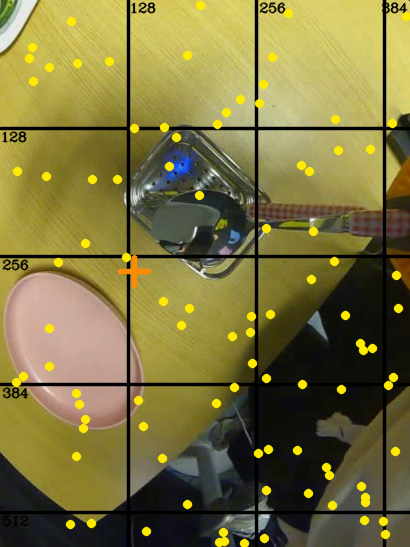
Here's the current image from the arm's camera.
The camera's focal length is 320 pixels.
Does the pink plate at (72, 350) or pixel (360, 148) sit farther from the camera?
pink plate at (72, 350)

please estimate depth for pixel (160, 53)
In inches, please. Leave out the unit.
9.7

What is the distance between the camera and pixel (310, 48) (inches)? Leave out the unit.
9.7

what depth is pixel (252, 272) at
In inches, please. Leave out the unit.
12.5

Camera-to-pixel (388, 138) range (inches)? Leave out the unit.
10.8

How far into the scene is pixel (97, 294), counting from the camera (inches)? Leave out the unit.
12.1

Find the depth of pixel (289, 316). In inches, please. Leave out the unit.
13.1

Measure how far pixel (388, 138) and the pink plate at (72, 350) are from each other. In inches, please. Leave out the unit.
18.9

